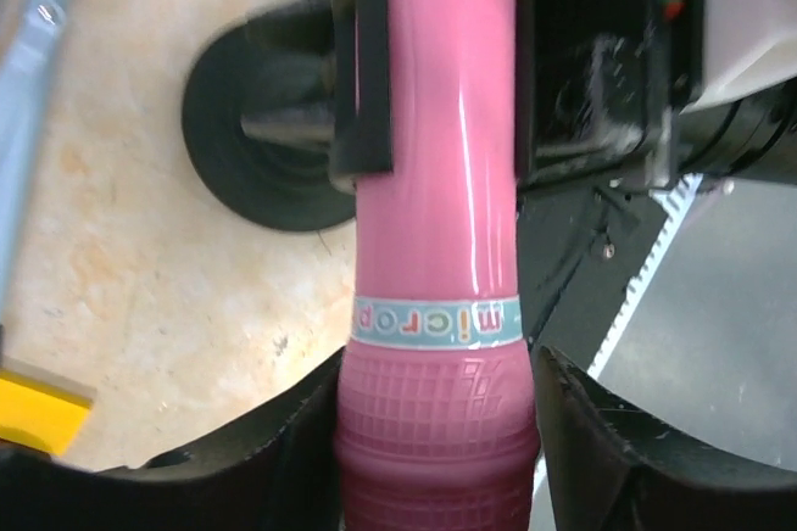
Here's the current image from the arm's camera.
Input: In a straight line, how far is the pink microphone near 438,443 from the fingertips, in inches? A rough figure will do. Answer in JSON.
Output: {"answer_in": 2}
